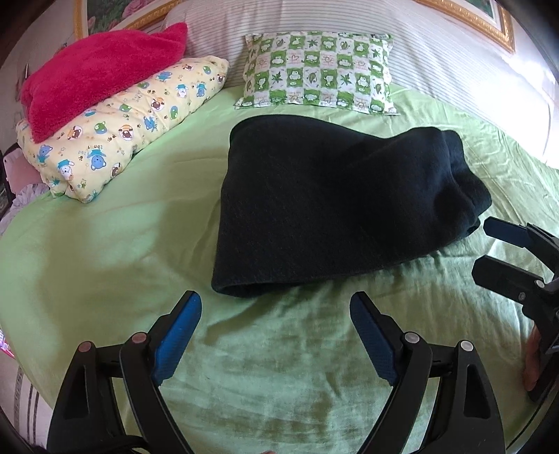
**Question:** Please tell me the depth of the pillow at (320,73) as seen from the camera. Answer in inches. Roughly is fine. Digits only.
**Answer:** 14

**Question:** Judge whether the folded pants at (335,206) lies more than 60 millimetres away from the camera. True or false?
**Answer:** True.

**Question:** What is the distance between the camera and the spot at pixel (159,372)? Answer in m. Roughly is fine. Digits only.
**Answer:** 0.06

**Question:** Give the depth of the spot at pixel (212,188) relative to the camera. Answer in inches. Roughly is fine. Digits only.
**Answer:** 9

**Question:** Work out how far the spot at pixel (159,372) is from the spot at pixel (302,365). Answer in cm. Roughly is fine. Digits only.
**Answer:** 8

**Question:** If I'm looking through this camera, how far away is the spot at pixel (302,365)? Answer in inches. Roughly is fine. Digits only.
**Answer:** 4

